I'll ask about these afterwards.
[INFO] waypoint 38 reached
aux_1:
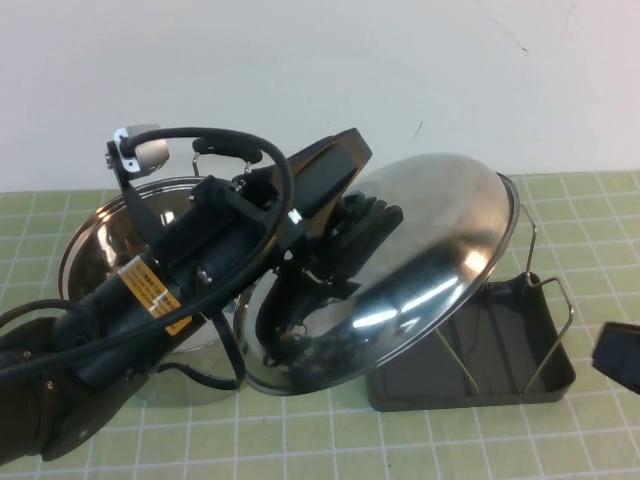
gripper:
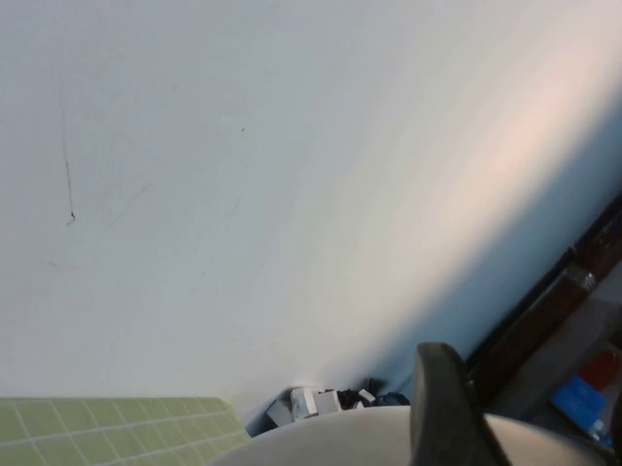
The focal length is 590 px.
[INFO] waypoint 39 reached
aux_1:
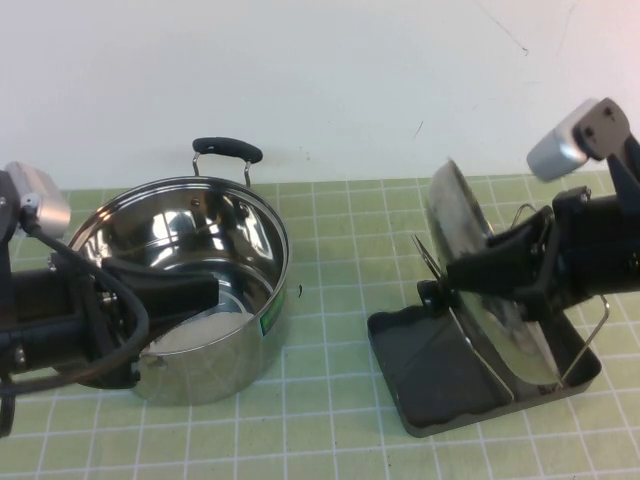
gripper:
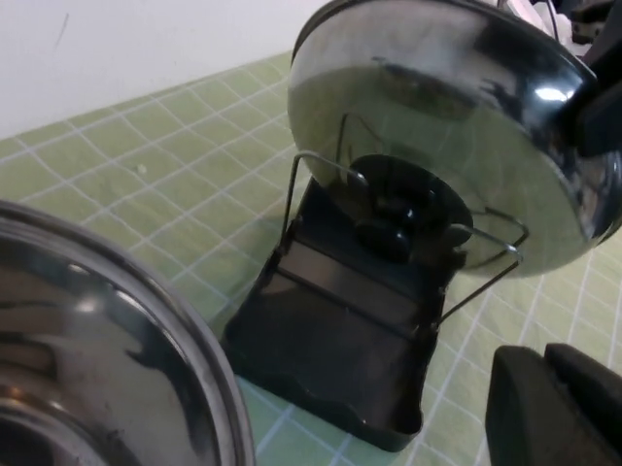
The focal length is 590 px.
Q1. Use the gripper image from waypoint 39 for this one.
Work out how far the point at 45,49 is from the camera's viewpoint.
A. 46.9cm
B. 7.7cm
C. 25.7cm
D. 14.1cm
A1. A.

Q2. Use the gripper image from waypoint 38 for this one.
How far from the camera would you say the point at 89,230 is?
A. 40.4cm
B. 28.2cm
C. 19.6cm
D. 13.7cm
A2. A.

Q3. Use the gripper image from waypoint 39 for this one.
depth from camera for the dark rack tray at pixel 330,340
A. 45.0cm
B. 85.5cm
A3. A.

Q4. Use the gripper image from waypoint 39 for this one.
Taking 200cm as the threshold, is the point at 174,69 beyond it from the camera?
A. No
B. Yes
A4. A.

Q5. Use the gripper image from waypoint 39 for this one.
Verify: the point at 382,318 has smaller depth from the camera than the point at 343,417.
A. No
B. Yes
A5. A.

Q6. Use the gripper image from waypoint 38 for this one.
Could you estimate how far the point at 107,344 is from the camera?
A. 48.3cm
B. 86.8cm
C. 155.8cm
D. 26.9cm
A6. A.

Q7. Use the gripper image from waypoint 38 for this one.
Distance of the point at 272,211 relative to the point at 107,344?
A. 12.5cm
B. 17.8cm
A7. B.

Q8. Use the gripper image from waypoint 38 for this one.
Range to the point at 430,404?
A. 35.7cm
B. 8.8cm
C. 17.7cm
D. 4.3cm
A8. B.

